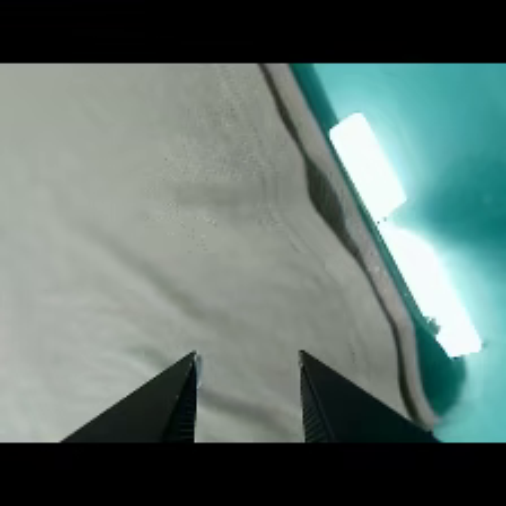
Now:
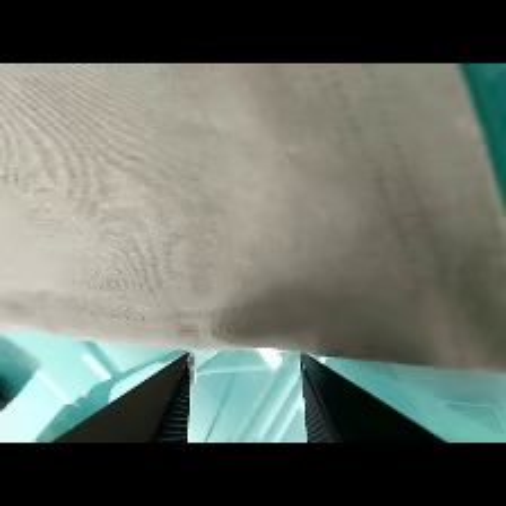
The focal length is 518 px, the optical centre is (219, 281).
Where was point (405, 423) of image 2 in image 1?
on the gripper
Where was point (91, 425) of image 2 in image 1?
on the gripper
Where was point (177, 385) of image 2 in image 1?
on the gripper
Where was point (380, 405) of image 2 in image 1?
on the gripper
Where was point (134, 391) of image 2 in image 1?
on the gripper
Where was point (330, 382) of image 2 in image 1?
on the gripper
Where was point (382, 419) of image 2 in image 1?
on the gripper
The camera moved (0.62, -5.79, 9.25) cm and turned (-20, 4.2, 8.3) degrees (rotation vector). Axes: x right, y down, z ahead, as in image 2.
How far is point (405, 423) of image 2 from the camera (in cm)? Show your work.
Same point in image 1: it moves with the camera, so can't triangulate
Depth ≈ 13.3 cm
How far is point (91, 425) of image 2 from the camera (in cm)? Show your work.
Same point in image 1: it moves with the camera, so can't triangulate
Depth ≈ 13.6 cm
